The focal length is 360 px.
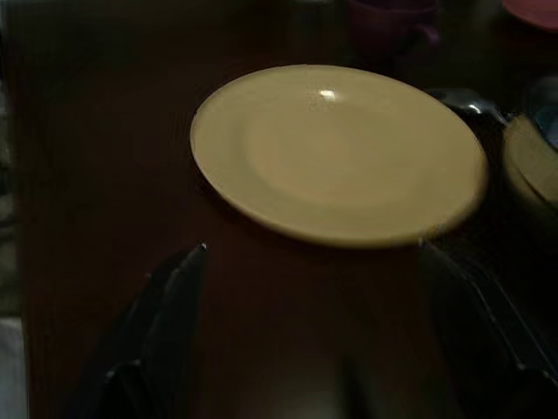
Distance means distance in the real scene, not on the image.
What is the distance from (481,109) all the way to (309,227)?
0.223 metres

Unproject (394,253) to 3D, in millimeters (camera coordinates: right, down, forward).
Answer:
(68, 27, 209)

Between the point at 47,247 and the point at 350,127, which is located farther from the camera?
the point at 350,127

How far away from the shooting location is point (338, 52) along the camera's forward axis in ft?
1.292

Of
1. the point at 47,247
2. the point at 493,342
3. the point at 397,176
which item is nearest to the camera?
the point at 493,342

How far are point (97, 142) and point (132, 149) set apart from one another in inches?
1.17

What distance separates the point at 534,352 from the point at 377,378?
0.351 feet

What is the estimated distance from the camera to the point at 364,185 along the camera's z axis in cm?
24.7

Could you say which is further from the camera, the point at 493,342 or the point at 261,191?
the point at 261,191

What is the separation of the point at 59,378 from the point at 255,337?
0.088 metres

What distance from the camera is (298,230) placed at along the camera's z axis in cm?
20.2

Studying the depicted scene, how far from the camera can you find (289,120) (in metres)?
0.294

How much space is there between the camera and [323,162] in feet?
0.859

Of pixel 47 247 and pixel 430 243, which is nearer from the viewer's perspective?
pixel 430 243

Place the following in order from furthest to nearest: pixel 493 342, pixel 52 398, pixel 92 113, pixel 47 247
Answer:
1. pixel 92 113
2. pixel 47 247
3. pixel 52 398
4. pixel 493 342

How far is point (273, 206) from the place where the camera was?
219mm

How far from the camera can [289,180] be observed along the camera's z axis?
9.70 inches

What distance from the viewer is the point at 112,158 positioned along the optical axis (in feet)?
0.850

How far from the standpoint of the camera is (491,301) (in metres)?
0.075

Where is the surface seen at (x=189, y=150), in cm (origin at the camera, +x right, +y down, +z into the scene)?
(-6.8, -4.4, 26.9)

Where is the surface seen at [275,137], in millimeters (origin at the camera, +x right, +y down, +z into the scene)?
(-3, -55, 277)

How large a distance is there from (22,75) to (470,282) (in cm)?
41.2
